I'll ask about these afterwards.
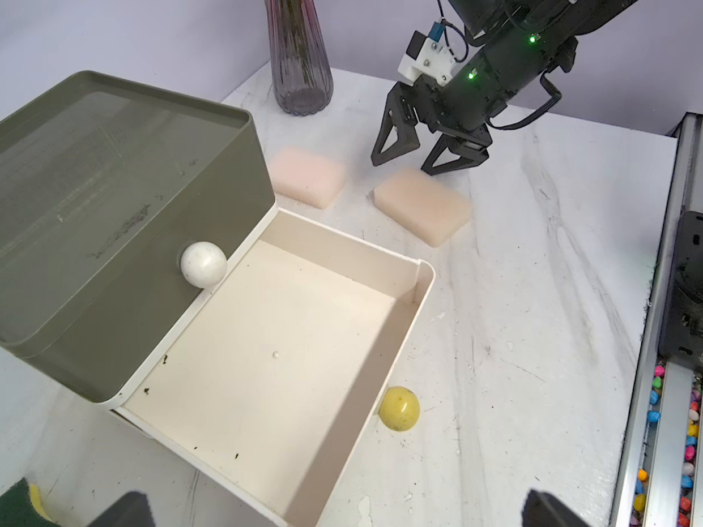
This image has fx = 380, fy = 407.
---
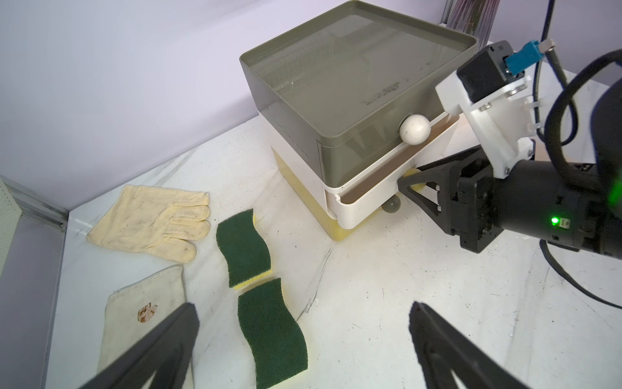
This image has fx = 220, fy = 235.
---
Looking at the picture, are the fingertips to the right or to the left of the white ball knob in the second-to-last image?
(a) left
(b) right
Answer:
b
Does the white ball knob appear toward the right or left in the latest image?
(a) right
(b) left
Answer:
a
